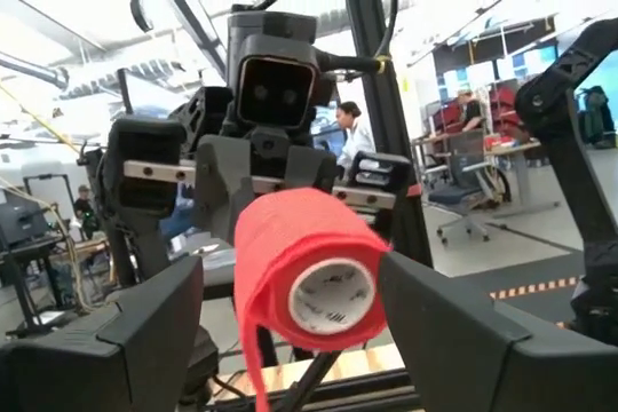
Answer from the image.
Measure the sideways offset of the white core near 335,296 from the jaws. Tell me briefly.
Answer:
Estimate: 0.016 m to the right.
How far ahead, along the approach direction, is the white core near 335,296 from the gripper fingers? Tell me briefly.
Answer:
That'd be 0.014 m.
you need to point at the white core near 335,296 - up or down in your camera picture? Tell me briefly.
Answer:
Go down to aim at the white core near 335,296.
